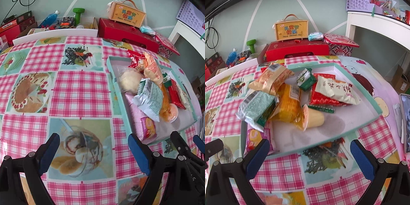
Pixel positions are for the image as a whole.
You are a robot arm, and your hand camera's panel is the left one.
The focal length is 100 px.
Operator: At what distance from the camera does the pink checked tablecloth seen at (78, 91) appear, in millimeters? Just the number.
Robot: 202
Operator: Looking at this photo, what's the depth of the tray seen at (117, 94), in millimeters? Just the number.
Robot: 205
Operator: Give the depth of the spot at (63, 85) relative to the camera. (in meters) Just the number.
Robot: 0.203
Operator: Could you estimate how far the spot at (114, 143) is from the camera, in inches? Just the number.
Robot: 6.6
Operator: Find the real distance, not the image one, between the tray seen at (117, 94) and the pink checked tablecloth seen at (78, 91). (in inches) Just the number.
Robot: 3.3
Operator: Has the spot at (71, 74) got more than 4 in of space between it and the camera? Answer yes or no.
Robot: Yes
